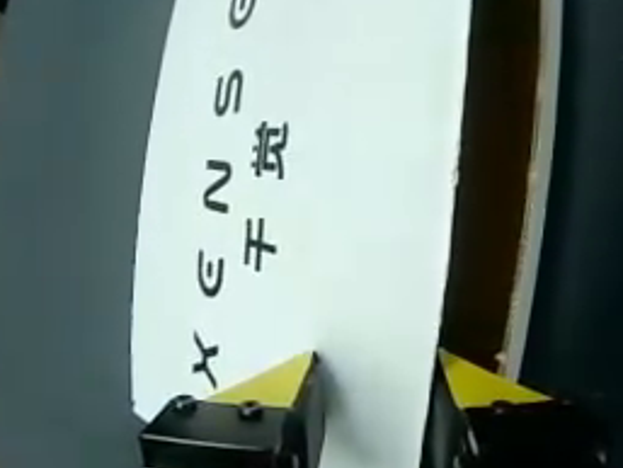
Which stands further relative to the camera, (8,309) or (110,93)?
(8,309)

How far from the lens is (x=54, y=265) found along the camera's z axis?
35.1cm

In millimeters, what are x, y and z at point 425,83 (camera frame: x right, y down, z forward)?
(23, -30, 98)

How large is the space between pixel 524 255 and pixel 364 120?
0.191ft

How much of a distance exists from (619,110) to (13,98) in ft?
1.69

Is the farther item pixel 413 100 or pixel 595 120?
pixel 595 120

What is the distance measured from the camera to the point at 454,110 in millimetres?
94

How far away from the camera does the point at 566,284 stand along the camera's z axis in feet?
0.45

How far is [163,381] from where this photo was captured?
0.18m

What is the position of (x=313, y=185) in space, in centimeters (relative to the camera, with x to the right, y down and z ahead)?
(0.1, -1.2, 12.2)

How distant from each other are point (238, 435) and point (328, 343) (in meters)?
0.04

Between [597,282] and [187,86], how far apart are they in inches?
5.91

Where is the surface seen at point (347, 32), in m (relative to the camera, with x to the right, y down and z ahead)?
(0.008, -0.048, 0.115)

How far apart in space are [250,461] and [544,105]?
0.373ft

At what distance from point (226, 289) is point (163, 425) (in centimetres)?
6.5

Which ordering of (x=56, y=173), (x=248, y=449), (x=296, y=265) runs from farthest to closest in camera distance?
1. (x=56, y=173)
2. (x=296, y=265)
3. (x=248, y=449)

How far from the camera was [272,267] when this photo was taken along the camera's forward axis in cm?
13.3

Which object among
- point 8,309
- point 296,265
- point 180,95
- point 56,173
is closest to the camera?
point 296,265

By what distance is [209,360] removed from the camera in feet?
0.51

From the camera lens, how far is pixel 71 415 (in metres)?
0.34

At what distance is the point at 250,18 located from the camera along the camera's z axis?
14.7cm

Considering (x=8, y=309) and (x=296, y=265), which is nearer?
(x=296, y=265)

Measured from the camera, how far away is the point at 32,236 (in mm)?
383
